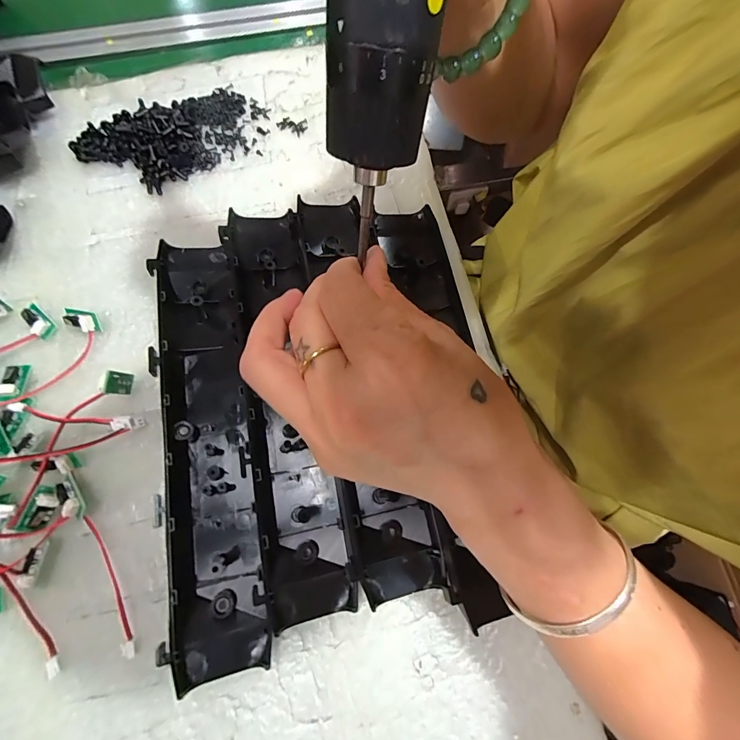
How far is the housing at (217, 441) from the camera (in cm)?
23.7
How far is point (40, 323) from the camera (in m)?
0.266
